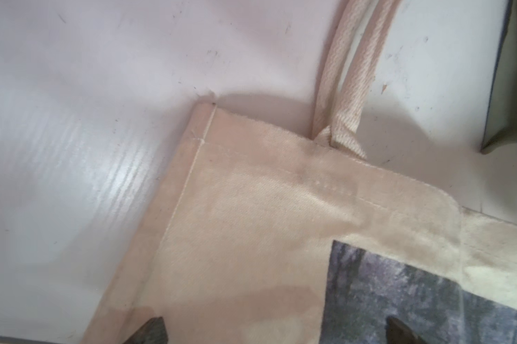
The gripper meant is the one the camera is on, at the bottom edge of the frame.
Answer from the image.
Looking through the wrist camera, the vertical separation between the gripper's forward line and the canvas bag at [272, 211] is 2.9 cm up.
